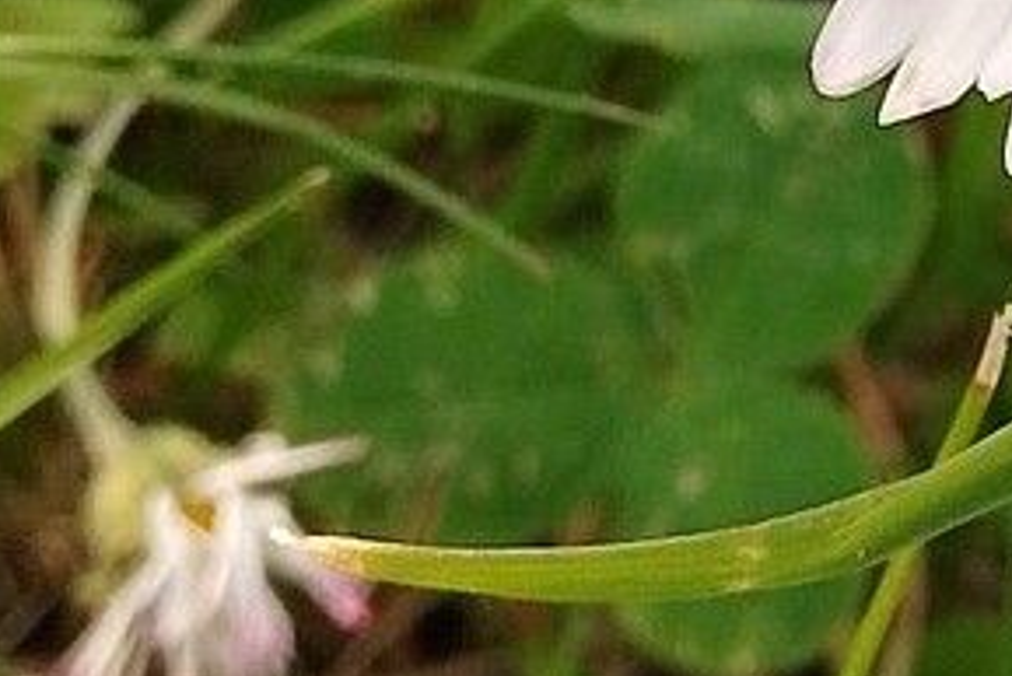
the green leaf with holes at (x=477, y=394) depth: 135 mm
the flower stem at (x=106, y=138) depth (from camera): 136 mm
the point at (x=432, y=176) z distance from camera: 149 mm
the point at (x=765, y=187) z-depth: 137 mm
the point at (x=117, y=246) distance to camera: 144 mm
viewer distance to the point at (x=968, y=593): 150 mm
